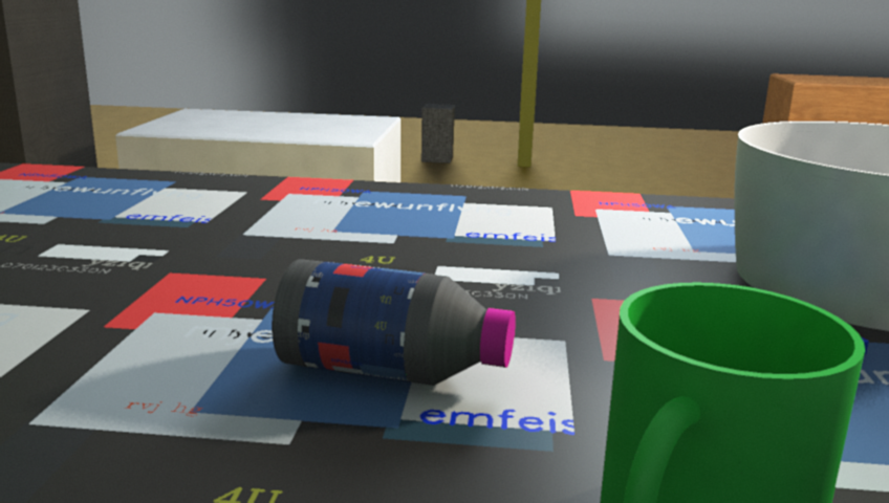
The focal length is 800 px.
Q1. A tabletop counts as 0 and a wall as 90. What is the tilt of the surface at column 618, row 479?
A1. About 90°

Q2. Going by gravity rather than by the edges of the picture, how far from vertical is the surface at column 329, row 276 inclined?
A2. About 71°

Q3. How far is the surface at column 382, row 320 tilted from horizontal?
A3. About 62°

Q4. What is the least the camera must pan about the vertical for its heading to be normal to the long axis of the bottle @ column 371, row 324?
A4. About 15°

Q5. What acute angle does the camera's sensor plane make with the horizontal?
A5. About 71°

